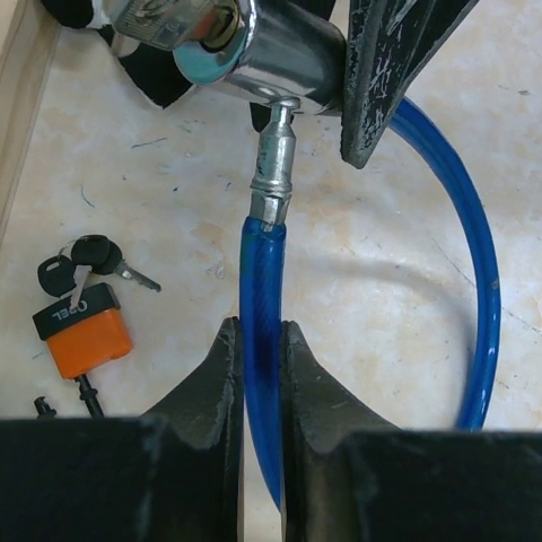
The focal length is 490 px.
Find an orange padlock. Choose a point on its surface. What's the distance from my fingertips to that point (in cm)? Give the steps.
Where the fingertips would meet: pixel (264, 334), depth ~ 14.9 cm
Orange padlock: pixel (85, 335), depth ~ 27.3 cm
Ahead = object depth - fingertip depth = 27.3 - 14.9 = 12.4 cm
Right of the fingertips ~ -10.0 cm
Down from the fingertips ~ 1.7 cm
Straight-line distance = sqrt(ahead**2 + right**2 + down**2) = sqrt(12.4**2 + (-10.0)**2 + 1.7**2) = 16.0 cm
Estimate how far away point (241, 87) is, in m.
0.109
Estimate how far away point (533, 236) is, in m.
0.311
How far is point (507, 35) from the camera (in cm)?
35.1
